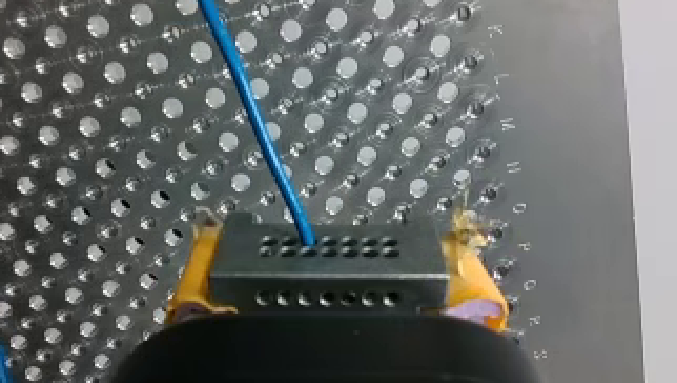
Query: Looking at this photo, what's the depth of the point at (507,358)?
Result: about 3.2 inches
Query: Compared with the point at (93,348), is the point at (1,32) closer to the camera? Reply YES or NO.
Result: YES
Query: How far apart, point to point, are the point at (99,158) and the point at (507,358)?
Result: about 9.9 inches
Query: Which sits in front relative to the camera, the point at (411,348) or the point at (99,158)?
Result: the point at (411,348)
Query: What's the depth to the point at (186,203)?
Result: about 11.8 inches
Query: depth from camera for the point at (139,97)
Result: about 11.1 inches
Query: Distance of the point at (411,348) relative to the point at (186,203)?
Result: about 9.2 inches
